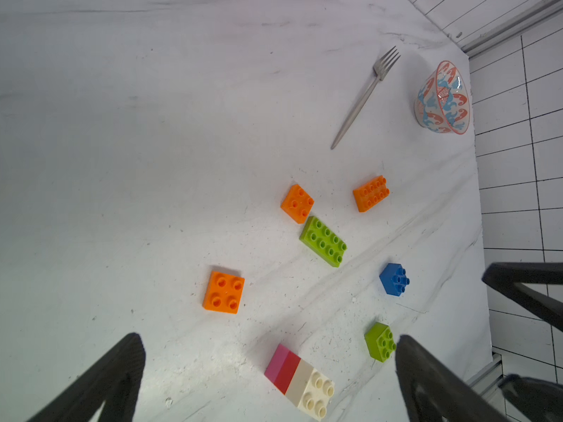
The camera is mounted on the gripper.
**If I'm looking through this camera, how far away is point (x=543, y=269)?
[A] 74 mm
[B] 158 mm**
B

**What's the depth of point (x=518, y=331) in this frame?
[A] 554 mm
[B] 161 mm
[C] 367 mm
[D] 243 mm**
A

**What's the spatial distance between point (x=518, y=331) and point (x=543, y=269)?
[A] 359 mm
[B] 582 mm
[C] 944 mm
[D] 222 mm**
B

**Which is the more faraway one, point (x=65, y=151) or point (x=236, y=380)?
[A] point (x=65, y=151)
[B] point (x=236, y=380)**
B

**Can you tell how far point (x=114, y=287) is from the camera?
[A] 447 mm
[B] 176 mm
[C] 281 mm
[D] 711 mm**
B

